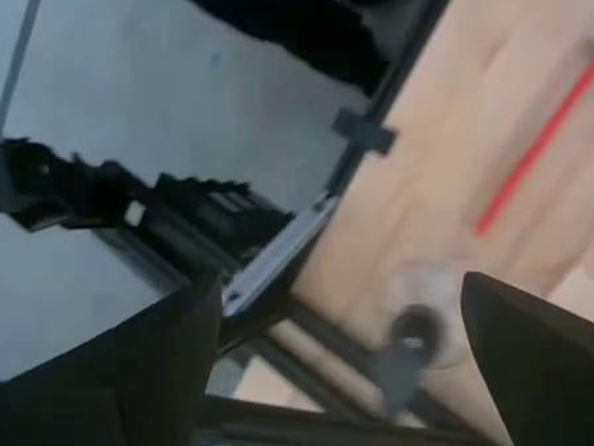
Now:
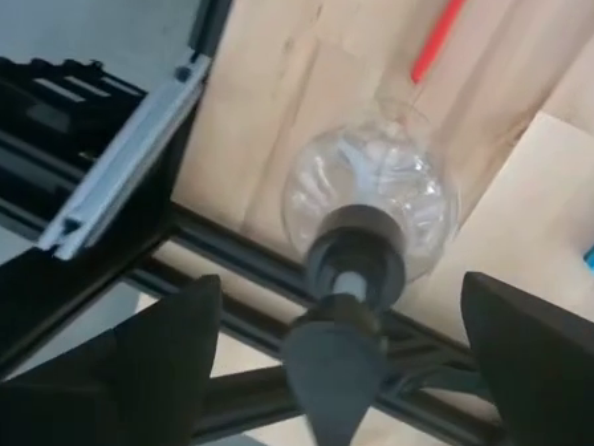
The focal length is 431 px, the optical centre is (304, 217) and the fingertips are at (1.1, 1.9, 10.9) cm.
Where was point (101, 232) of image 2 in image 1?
[248, 304]
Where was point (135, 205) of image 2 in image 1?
[268, 290]
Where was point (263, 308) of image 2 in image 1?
[340, 387]
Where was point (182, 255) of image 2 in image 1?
[292, 336]
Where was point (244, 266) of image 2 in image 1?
[334, 350]
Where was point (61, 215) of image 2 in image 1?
[229, 286]
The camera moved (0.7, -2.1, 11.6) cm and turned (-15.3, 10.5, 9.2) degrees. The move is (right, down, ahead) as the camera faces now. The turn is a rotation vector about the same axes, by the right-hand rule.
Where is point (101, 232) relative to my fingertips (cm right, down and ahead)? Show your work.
Same point in image 1: (248, 304)
Lens distortion: small
Corrected for the turn = (248, 304) rotated by (15.3, -10.5, -9.2) degrees = (173, 203)
Disparity in x = 173 - 101 = 72 px
Pixels from centre = 173 - 304 = -131 px
Depth = (focal length · move right - pixels from centre · move ahead) / disparity = (431 · 0.7 - (-131) · 11.6) / 72 = (301.7 - (-1519.6)) / 72 = 1821.3 / 72 = 25.3 cm
Right of the camera = (x - centre x) · depth / focal length = (101 - 304) · 25.3 / 431 = -11.9 cm
Down from the camera = (y - centre y) · depth / focal length = (232 - 217) · 25.3 / 431 = 0.9 cm
Offset = (right, down, depth) - fingertips = (-11.9, 0.9, 25.3) - (1.1, 1.9, 10.9) = (-13.0, -1.0, 14.4) cm
Between the fingers? no
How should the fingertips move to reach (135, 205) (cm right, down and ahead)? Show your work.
Same point in image 1: (268, 290)
Lens distortion: small
Corrected for the turn = (268, 290) rotated by (15.3, -10.5, -9.2) degrees = (190, 186)
Disparity in x = 190 - 135 = 55 px
Pixels from centre = 190 - 304 = -114 px
Depth = (focal length · move right - pixels from centre · move ahead) / disparity = (431 · 0.7 - (-114) · 11.6) / 55 = (301.7 - (-1322.4)) / 55 = 1624.1 / 55 = 29.5 cm
Right of the camera = (x - centre x) · depth / focal length = (135 - 304) · 29.5 / 431 = -11.6 cm
Down from the camera = (y - centre y) · depth / focal length = (205 - 217) · 29.5 / 431 = -0.8 cm
Offset = (right, down, depth) - fingertips = (-11.6, -0.8, 29.5) - (1.1, 1.9, 10.9) = (-12.7, -2.7, 18.6) cm
Between the fingers? no
